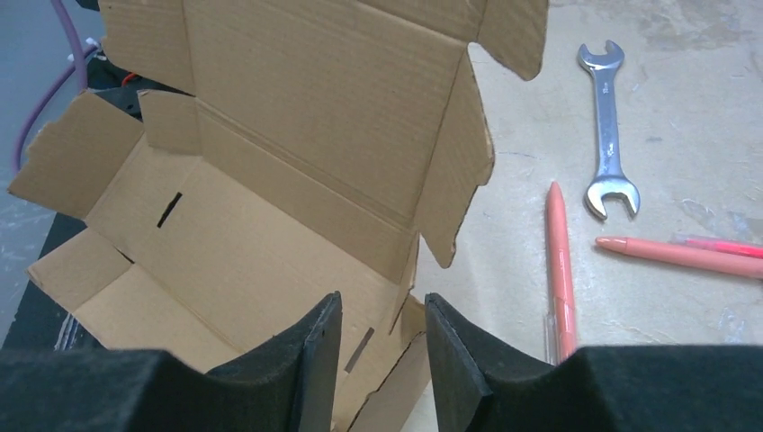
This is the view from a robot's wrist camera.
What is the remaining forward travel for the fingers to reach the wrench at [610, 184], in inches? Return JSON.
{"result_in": 4.6}
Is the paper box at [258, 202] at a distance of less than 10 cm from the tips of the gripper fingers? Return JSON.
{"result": false}
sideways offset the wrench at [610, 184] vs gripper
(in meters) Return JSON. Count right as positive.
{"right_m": 0.154}
